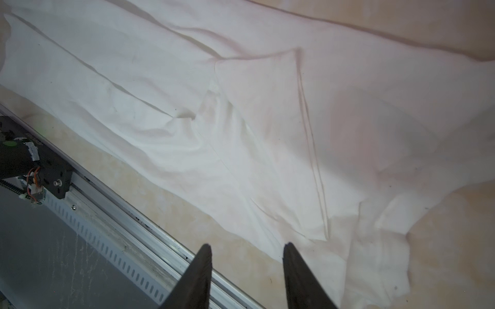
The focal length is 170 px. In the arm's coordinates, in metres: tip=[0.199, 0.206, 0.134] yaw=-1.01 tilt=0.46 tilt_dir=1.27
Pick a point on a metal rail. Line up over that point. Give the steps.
Metal rail: at (121, 214)
Where the gripper would land: (275, 186)
Error right in the image ≈ -0.262 m
Error up in the image ≈ -0.072 m
Image right, in the arm's axes = (cos(yaw), sin(yaw)) = (cos(-1.01), sin(-1.01)) = (0.532, -0.847)
Image up, in the arm's axes = (-sin(yaw), cos(yaw)) = (0.847, 0.532)
Move = error right × image right + error up × image up = -0.262 × (0.532, -0.847) + (-0.072) × (0.847, 0.532) = (-0.200, 0.184) m
Target = tip + move = (0.199, 0.206) + (-0.200, 0.184) = (-0.001, 0.390) m
Distance to move = √((-0.200)² + 0.184²) = 0.272 m
Lined up before moving (within 0.02 m)? 0.272 ≥ 0.02, so no
